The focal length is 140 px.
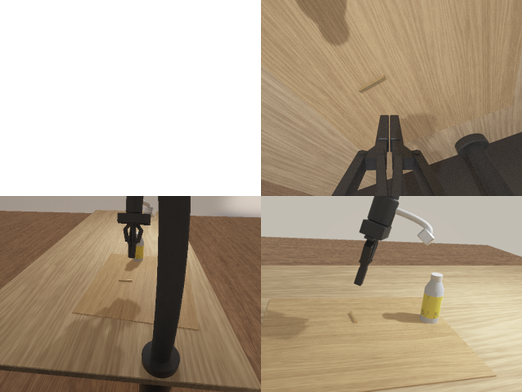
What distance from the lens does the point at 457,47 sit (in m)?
0.23

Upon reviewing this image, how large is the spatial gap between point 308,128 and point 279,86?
114 millimetres

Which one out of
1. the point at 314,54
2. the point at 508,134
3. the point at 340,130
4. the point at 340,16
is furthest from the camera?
the point at 508,134

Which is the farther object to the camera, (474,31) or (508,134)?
(508,134)

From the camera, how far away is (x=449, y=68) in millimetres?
257

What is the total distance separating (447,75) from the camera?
0.872 ft

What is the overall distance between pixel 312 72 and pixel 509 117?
464 mm

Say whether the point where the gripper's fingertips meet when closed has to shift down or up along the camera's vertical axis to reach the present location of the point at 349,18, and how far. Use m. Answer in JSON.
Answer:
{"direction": "up", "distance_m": 0.133}

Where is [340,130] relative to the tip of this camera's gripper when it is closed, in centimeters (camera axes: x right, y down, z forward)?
(-11.4, 4.5, 15.5)

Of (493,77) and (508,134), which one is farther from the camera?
(508,134)

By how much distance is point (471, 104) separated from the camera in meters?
0.32

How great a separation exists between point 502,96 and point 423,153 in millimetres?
258

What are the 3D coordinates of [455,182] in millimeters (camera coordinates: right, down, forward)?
(234, 311, 532)

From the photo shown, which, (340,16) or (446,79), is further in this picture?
(446,79)

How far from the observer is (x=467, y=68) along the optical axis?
262mm

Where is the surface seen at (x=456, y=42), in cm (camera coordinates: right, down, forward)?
(10.3, -8.8, 22.9)

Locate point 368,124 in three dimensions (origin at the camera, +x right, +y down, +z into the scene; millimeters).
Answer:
(-52, 59, 325)

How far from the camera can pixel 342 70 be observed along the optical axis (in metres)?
0.24

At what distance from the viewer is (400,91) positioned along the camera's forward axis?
0.28 meters

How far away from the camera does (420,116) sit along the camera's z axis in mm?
329

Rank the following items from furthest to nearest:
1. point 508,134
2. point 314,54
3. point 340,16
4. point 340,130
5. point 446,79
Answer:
point 508,134 → point 340,130 → point 446,79 → point 314,54 → point 340,16

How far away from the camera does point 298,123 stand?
0.999ft

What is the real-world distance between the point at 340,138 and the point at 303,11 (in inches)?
10.54

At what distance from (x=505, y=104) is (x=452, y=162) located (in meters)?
0.34

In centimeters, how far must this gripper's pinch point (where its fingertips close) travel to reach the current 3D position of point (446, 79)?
15.9

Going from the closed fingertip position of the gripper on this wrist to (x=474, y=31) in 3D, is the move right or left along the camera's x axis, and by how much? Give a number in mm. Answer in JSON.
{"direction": "right", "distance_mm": 129}

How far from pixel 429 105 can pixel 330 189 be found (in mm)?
496
